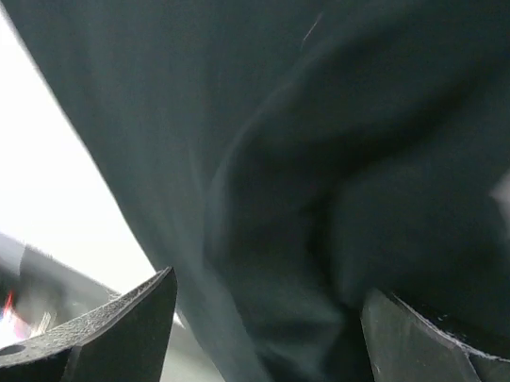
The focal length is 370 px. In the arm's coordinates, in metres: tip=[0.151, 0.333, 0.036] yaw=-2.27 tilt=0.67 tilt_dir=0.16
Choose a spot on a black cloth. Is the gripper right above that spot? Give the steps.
Black cloth: pixel (304, 155)
Where the gripper would land: (265, 278)
Error right in the picture ≈ 0.014 m
Error up in the picture ≈ 0.051 m
Picture right, in the arm's axes = (cos(yaw), sin(yaw)) = (cos(-2.27), sin(-2.27)) = (-0.644, -0.765)
Picture up, in the arm's axes = (-sin(yaw), cos(yaw)) = (0.765, -0.644)
Move = error right × picture right + error up × picture up = 0.014 × (-0.644, -0.765) + 0.051 × (0.765, -0.644) = (0.030, -0.044) m
Goal = tip + move = (0.151, 0.333) + (0.030, -0.044) = (0.181, 0.289) m
Distance to move = √(0.030² + (-0.044)²) = 0.053 m
Lined up (within 0.02 m)? 0.053 ≥ 0.02, so no
